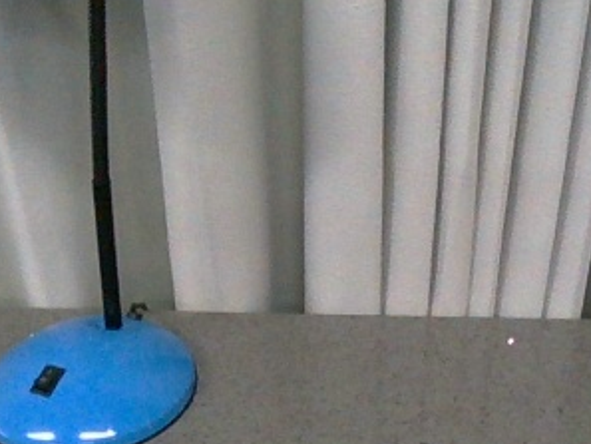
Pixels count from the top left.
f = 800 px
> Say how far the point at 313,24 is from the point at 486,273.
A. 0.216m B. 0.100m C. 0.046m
A. 0.216m
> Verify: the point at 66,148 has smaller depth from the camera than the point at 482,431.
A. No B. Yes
A. No
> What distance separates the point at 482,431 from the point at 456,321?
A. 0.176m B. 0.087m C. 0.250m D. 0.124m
D. 0.124m
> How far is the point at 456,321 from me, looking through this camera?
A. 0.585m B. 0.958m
A. 0.585m
